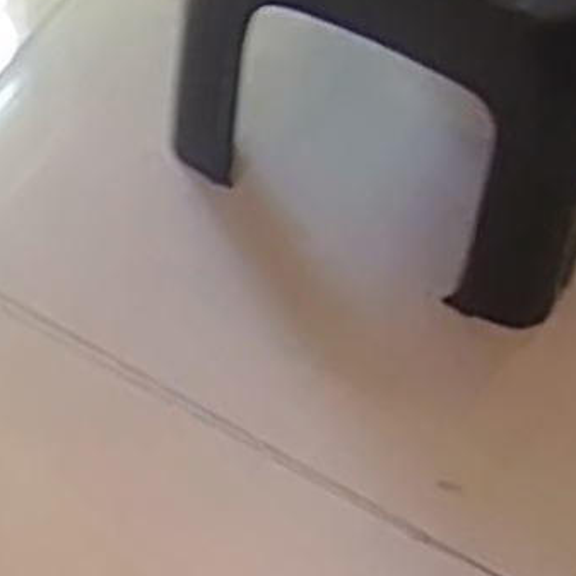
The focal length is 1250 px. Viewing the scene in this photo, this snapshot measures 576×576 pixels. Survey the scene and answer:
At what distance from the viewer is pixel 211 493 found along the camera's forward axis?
0.82m

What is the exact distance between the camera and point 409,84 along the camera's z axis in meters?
0.75

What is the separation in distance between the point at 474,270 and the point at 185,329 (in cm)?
22.3

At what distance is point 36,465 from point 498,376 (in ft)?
1.07

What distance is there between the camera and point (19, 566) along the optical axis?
0.81 m

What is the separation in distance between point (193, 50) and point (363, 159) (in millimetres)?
134

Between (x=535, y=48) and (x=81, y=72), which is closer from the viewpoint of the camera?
(x=535, y=48)

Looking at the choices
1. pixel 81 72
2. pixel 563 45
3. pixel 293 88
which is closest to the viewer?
pixel 563 45

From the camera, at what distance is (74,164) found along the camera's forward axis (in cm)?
90.3

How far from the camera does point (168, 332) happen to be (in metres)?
0.94

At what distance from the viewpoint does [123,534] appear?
0.81 m

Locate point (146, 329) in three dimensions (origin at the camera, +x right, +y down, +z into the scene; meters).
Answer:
(-0.106, 0.030, 0.934)

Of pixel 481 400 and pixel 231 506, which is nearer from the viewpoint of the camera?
pixel 231 506

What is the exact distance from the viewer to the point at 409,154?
0.80 meters

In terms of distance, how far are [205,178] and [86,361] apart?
0.535 ft

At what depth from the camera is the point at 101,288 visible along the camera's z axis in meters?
0.92

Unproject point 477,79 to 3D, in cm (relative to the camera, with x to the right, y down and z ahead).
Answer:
(11.0, -12.1, 72.4)

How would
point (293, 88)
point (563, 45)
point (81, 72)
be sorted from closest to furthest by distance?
point (563, 45), point (293, 88), point (81, 72)

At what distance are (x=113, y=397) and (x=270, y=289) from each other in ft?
0.51

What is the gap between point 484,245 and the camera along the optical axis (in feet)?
2.74

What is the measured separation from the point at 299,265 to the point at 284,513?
0.19 meters

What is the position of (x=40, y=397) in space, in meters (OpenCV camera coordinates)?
(-0.165, 0.073, 0.839)

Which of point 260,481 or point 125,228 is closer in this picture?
point 260,481
